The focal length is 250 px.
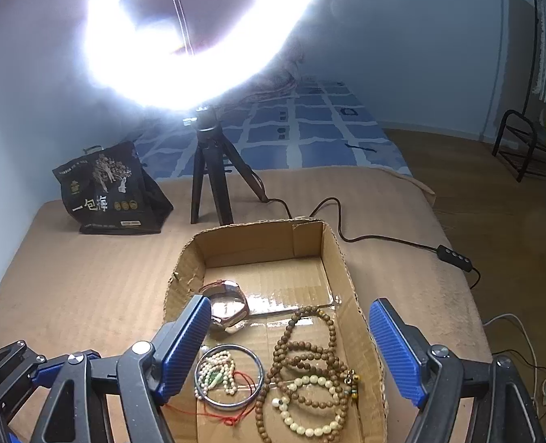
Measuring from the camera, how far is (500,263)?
0.614 meters

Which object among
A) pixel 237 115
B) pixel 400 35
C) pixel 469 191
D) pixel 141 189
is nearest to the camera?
pixel 141 189

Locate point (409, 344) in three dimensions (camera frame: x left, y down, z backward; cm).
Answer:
(-4.9, 4.4, -7.2)

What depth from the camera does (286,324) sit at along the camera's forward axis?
255 mm

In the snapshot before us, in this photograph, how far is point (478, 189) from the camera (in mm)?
929

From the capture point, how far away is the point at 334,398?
0.178 metres

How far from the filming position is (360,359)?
186mm

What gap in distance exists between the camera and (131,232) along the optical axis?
39.9 centimetres

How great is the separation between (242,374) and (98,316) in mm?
236

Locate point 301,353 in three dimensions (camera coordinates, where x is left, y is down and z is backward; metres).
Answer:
(-0.027, 0.133, -0.227)

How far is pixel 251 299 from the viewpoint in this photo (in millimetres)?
280

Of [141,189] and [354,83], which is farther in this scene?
[354,83]

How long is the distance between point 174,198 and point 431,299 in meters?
0.464

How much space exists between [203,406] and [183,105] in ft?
1.043

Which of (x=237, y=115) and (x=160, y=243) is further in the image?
(x=237, y=115)

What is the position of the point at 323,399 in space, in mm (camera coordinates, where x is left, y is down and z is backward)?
(-45, 164, -184)

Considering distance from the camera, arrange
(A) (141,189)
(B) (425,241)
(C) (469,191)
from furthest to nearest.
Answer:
1. (C) (469,191)
2. (A) (141,189)
3. (B) (425,241)

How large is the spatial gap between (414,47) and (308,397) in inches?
67.74

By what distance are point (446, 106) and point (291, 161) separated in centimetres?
150.8

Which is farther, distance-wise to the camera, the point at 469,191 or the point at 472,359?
the point at 469,191

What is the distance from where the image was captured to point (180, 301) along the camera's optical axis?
0.806ft

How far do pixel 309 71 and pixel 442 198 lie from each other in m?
1.023

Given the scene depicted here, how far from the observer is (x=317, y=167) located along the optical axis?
49.7cm
